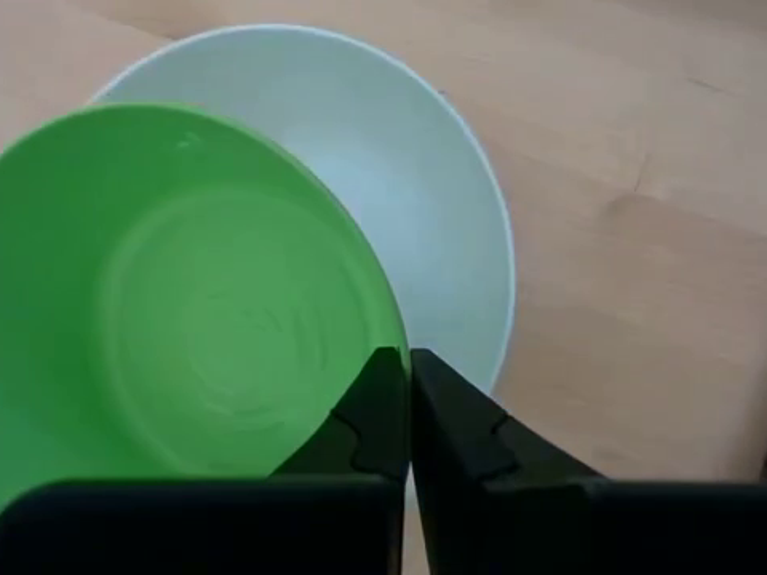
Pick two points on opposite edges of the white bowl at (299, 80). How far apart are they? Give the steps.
Actual size ≈ 13.3 cm
Edges: (191, 37), (513, 287)
Apparent size = √((513 − 191)² + (287 − 37)²) = 408 px
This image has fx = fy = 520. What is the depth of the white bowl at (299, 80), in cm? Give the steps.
Depth = focal length × actual size ÷ apparent size = 520 × 13.3 ÷ 408 = 17.0 cm
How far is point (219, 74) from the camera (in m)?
0.18
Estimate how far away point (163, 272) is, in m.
0.14
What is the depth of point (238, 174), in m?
0.13
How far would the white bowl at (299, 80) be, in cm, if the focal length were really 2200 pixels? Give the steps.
Depth = focal length × actual size ÷ apparent size = 2200 × 13.3 ÷ 408 = 71.7 cm
